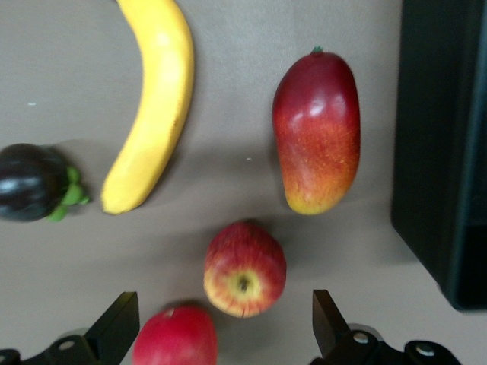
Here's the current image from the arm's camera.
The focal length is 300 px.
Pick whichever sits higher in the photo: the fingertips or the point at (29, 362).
The fingertips are higher in the photo.
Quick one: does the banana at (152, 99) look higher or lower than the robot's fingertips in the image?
The banana at (152, 99) is higher in the image.
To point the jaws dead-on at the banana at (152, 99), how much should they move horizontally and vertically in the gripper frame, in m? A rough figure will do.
The gripper should go 0.06m to the left and 0.12m up.
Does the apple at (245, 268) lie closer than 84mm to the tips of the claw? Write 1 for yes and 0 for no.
1
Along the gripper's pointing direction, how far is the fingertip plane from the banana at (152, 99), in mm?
57mm along the approach axis.
